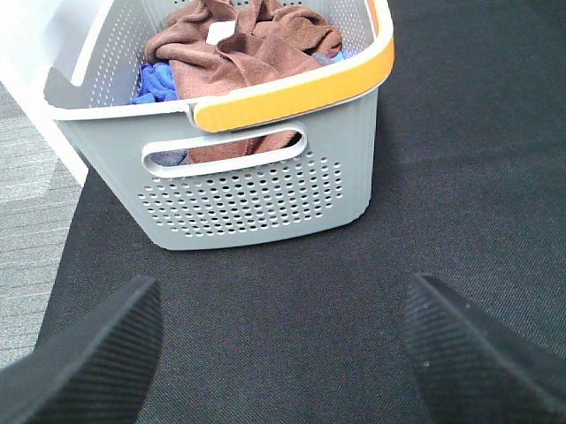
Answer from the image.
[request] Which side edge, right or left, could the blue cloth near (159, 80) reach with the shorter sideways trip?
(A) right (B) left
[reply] B
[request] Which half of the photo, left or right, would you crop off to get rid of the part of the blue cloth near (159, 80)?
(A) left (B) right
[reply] A
